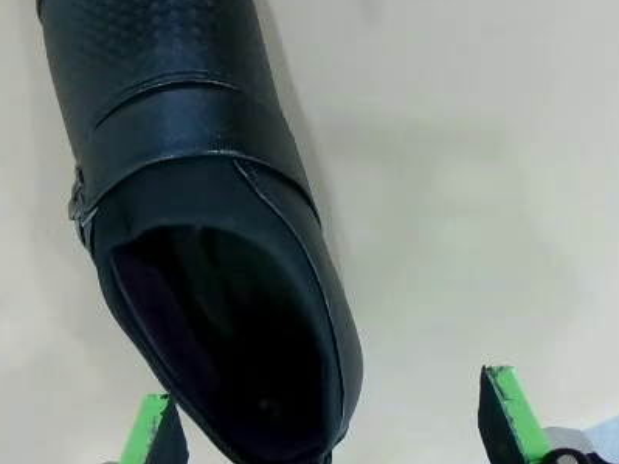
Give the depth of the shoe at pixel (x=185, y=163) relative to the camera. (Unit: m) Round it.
0.15
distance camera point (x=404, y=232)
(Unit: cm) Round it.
26
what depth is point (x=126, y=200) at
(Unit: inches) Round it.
6
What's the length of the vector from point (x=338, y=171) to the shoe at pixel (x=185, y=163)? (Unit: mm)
110
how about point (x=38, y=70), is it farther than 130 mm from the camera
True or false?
true
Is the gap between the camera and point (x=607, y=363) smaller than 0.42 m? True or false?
true
